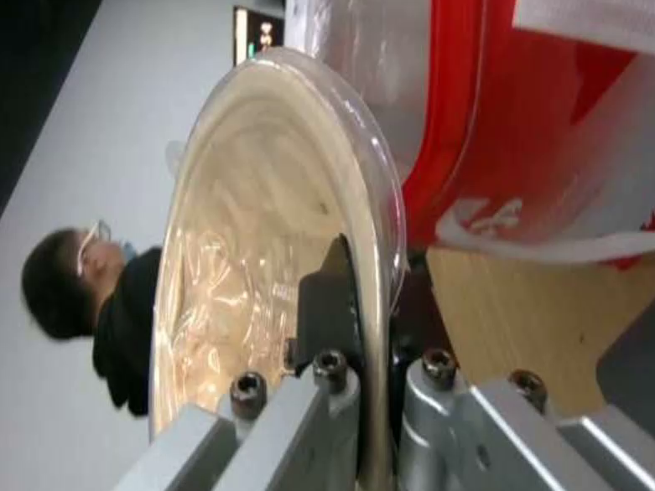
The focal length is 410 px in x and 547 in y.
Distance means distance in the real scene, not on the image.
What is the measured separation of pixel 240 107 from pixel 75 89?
4640 mm

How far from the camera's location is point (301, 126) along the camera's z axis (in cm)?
13.7

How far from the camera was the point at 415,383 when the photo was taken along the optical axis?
0.309ft

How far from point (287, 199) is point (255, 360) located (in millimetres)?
62

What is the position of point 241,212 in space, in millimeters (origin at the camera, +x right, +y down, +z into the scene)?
(-40, -11, 191)

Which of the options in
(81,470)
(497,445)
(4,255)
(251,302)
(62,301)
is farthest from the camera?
(4,255)

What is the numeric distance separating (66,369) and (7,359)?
17.79 inches

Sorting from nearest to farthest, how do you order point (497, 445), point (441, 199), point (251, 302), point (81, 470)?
point (497, 445), point (251, 302), point (441, 199), point (81, 470)

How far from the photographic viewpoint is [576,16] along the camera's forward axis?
182 mm

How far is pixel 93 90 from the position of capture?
397.7cm

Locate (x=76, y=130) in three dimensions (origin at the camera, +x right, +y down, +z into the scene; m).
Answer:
(-2.343, -0.807, 3.778)

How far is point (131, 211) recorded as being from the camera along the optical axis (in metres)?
3.501

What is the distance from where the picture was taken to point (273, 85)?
14.2cm

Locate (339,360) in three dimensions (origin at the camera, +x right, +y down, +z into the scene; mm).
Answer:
(3, 21, 97)

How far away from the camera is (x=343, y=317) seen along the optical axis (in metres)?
0.112

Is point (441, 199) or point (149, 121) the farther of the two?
point (149, 121)

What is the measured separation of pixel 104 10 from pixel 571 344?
17.025 feet

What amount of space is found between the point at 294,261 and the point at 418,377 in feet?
0.315

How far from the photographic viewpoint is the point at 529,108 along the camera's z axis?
21.4 cm

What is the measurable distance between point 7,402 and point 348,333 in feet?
11.759

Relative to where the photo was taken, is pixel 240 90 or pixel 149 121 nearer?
pixel 240 90

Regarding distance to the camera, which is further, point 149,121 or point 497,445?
point 149,121

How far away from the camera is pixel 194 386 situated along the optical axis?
199mm
